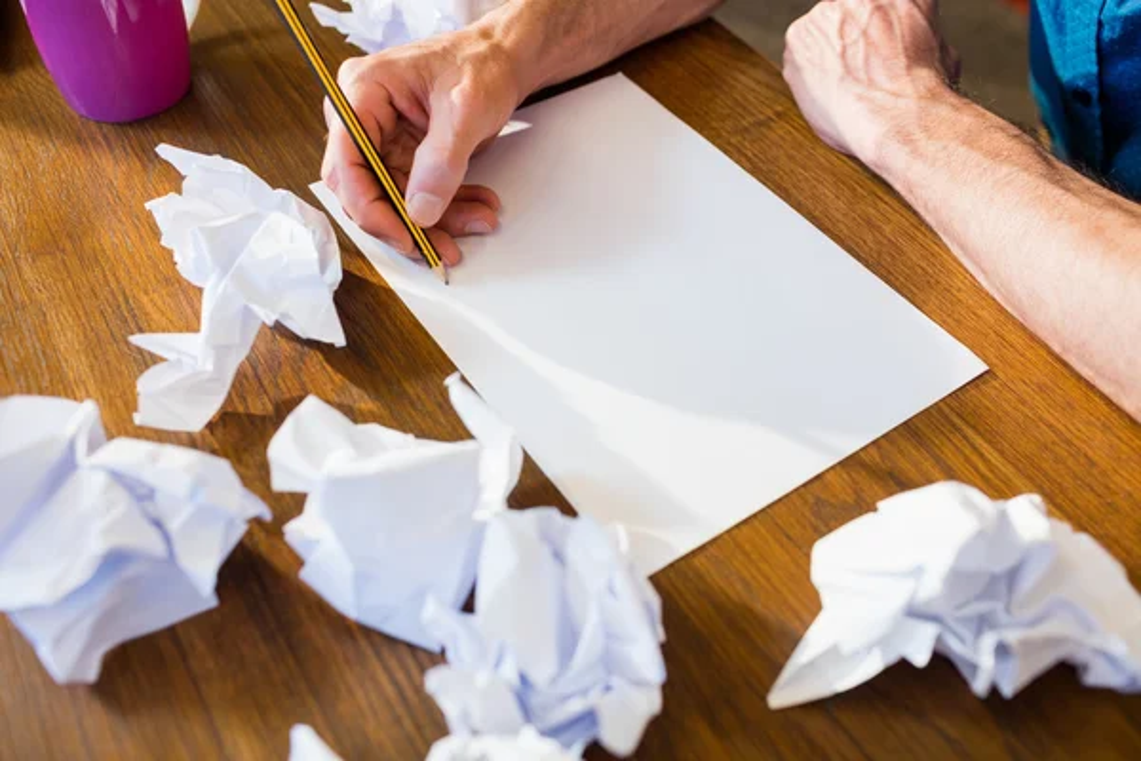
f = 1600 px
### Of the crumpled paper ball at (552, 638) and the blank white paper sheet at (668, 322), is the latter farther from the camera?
yes

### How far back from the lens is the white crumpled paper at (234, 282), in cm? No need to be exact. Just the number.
68

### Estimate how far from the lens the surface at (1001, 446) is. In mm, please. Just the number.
650

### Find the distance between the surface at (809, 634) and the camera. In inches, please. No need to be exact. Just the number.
23

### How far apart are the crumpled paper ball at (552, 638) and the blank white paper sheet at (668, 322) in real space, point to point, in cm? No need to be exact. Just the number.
18

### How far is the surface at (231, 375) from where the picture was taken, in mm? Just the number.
661

